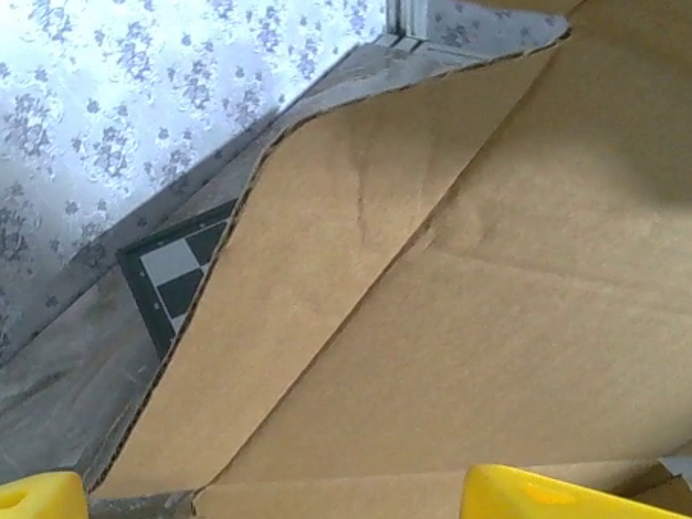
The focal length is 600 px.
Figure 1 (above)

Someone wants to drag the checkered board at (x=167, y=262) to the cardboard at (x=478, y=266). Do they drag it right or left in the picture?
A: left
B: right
B
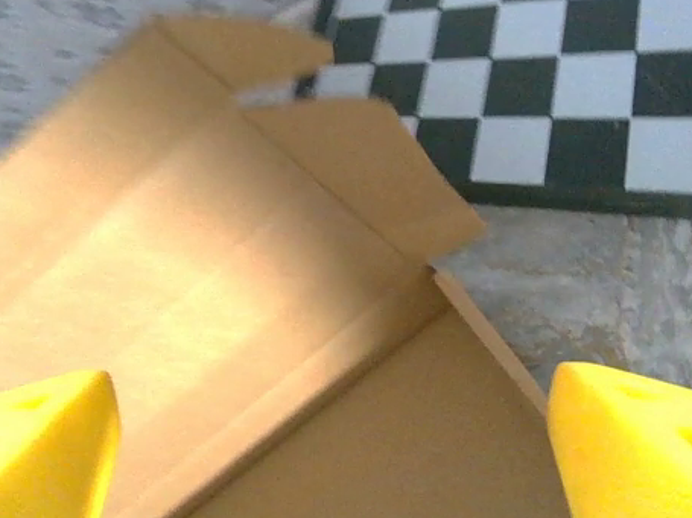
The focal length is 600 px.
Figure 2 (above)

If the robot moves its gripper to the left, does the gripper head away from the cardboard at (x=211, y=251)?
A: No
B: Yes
A
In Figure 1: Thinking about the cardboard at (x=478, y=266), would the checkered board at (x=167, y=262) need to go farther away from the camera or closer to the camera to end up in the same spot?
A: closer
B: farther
A
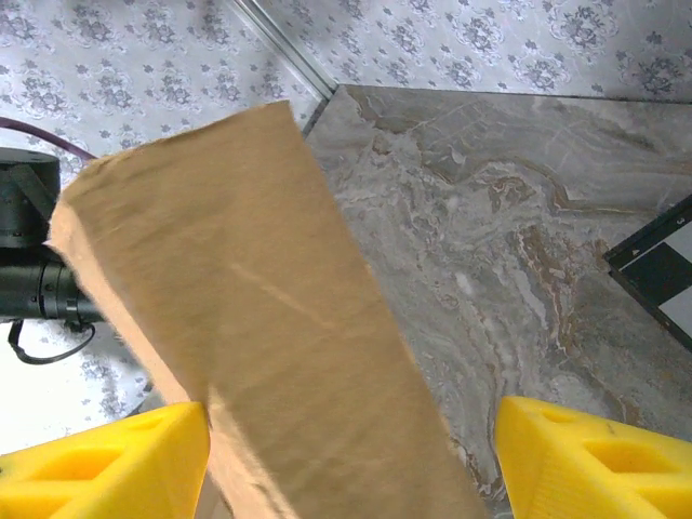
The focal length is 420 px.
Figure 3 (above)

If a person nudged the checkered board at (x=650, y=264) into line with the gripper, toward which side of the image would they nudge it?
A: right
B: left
B
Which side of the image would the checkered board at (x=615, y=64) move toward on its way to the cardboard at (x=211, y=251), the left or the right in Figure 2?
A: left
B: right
A
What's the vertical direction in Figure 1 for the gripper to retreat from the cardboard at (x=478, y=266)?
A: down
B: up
A
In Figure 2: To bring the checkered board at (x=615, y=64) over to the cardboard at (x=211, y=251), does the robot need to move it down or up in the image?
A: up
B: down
B
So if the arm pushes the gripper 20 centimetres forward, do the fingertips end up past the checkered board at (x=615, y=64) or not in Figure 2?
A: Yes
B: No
B
